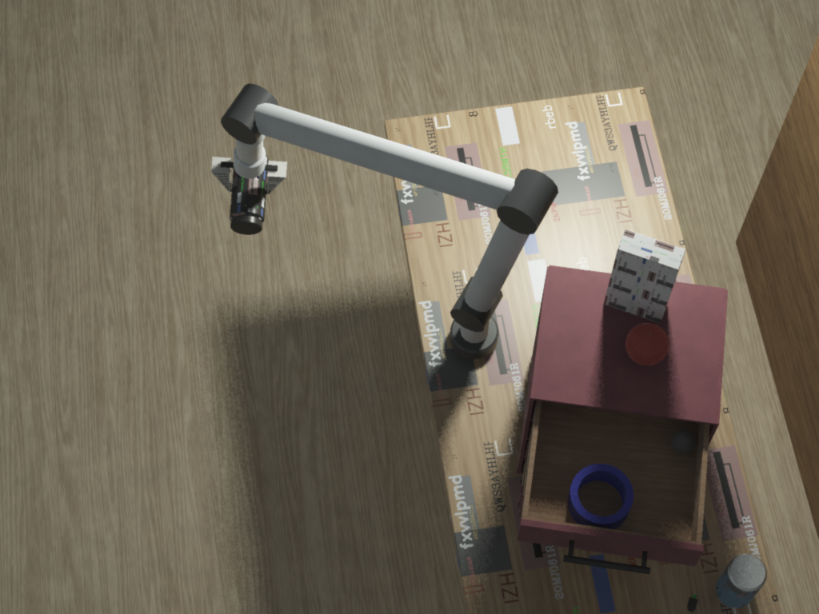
The segment joining the box at (643, 276) and the jar at (248, 203) has a length of 0.80 m.
Of the two, the jar at (248, 203) and the box at (643, 276), the farther is the jar.
The can at (741, 580) sits 2.50 m from the camera.
The straight-line distance between the surface at (567, 360) and the can at (741, 580) is 0.48 m.
Seen from the camera, the surface at (522, 389) lies at a depth of 2.78 m.
Measured from the camera, the surface at (465, 320) is 2.69 m away.
